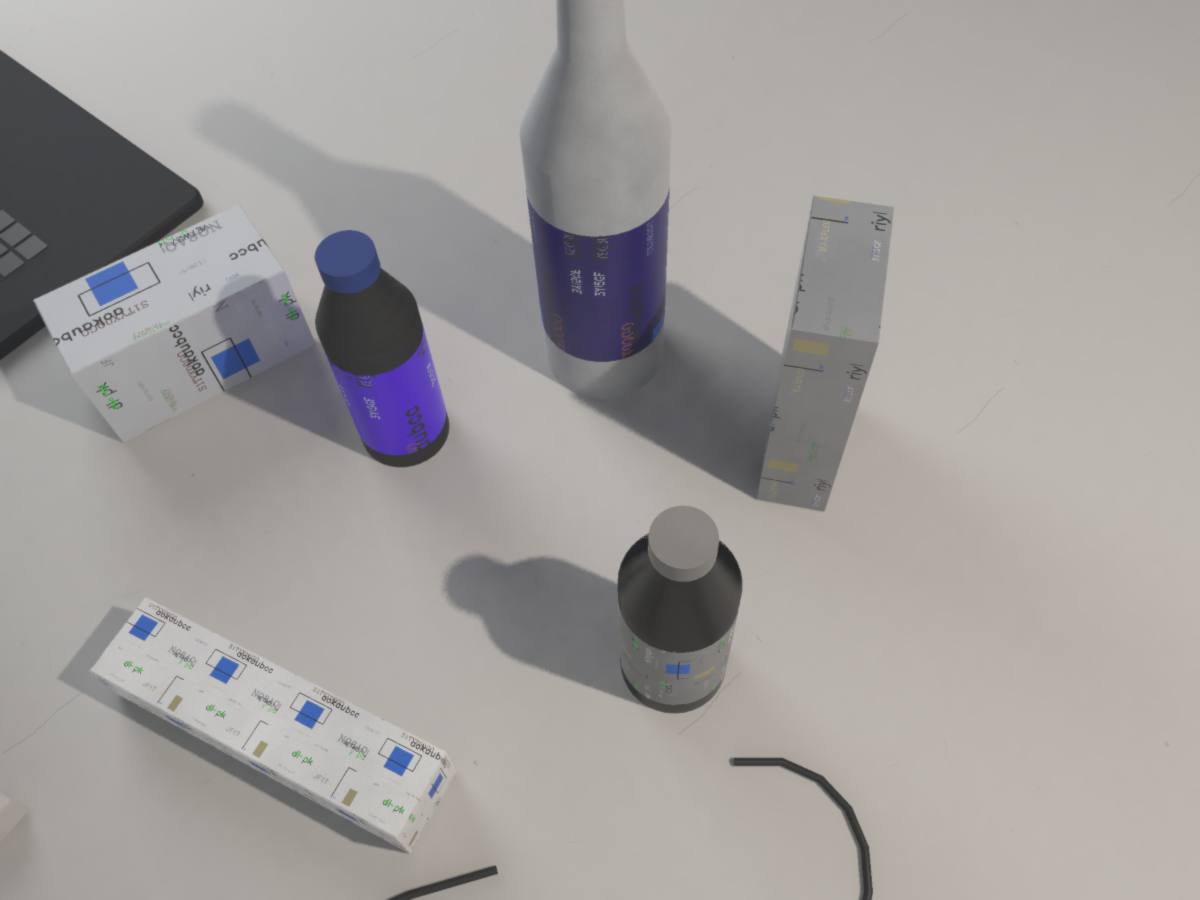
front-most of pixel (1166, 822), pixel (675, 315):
pixel (1166, 822)
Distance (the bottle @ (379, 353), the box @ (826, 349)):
227 millimetres
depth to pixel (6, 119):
812 millimetres
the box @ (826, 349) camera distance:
507 millimetres
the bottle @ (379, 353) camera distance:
564 millimetres
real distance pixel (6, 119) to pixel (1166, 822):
889 millimetres
